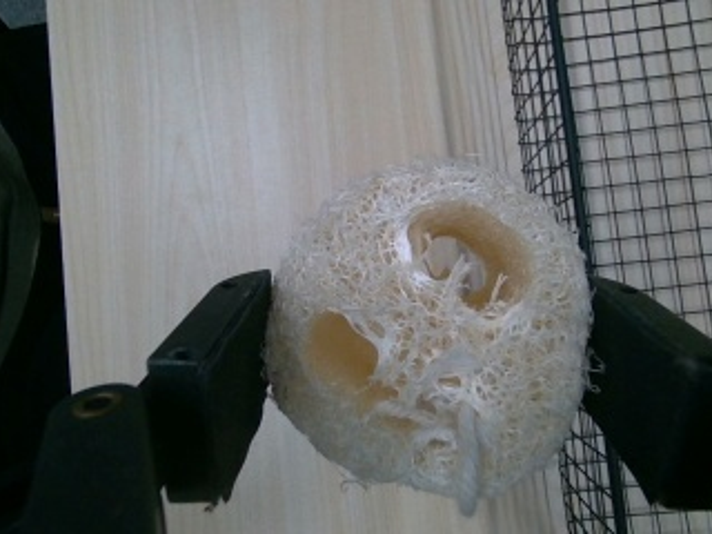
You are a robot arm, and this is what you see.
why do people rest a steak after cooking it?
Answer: Resting lets the juices redistribute so less runs out when you cut it.
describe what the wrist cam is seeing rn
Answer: A pale, fibrous loofah sponge is between two black gripper fingers over a light wood-grain surface. A dark wire mesh basket is along the right side, and the far left edge is mostly dark.
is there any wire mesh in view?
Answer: Yes, on the right.
Which is the more distant of point column 450, row 156 and point column 27, row 123?
Answer: point column 27, row 123
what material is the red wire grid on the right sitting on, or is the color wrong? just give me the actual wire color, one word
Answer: Black
Give me the range from the camera to point column 601, row 210. (Unit: cm) Roughly is fine. Leave out the unit.
Answer: 23
What's the range from the camera to the pale loofah sponge located at column 426, row 334, in cm? Roughly is fine. Leave out the unit.
Answer: 8
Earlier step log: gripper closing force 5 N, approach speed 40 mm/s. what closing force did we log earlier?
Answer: The logged closing force was 5 N.
